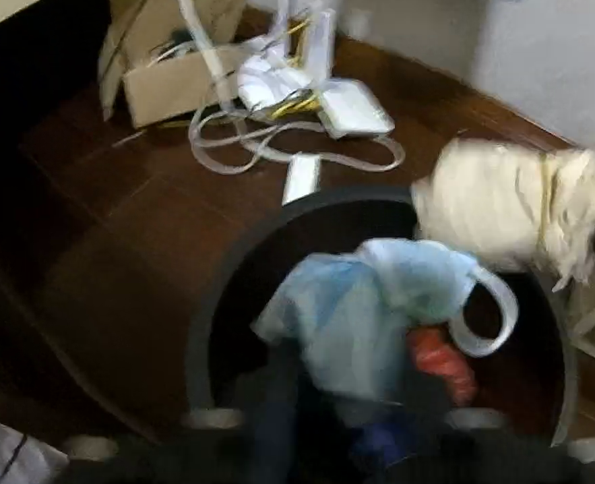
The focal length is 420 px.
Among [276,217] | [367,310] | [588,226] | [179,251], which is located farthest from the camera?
[179,251]

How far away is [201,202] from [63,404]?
0.346 metres

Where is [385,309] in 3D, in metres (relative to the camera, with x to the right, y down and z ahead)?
(0.022, 0.017, 0.103)

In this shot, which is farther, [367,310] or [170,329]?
[170,329]

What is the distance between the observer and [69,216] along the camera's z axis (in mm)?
568

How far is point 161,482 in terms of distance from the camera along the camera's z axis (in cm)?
6.8

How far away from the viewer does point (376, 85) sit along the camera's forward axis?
77.2 centimetres

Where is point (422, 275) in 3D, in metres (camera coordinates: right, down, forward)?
(0.033, 0.009, 0.105)

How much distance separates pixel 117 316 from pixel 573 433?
1.970 ft

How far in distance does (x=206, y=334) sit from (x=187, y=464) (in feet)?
0.522

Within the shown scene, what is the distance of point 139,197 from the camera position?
0.595 m

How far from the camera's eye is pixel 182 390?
0.434 m

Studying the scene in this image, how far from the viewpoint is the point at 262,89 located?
27.83 inches

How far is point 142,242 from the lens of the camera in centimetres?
54.7

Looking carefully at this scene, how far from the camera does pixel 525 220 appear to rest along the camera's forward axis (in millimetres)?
139

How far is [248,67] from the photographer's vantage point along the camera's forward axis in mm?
729

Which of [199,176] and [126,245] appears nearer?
[126,245]

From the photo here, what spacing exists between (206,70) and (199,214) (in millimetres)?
265

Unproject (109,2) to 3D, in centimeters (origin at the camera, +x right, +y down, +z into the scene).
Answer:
(-40.0, -48.5, 68.3)

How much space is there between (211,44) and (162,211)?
0.345 meters

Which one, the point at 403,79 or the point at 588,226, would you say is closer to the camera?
the point at 588,226

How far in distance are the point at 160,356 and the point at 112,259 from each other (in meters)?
0.159

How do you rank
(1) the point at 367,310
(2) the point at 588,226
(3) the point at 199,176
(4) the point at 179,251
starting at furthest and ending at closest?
(3) the point at 199,176 > (4) the point at 179,251 > (2) the point at 588,226 > (1) the point at 367,310
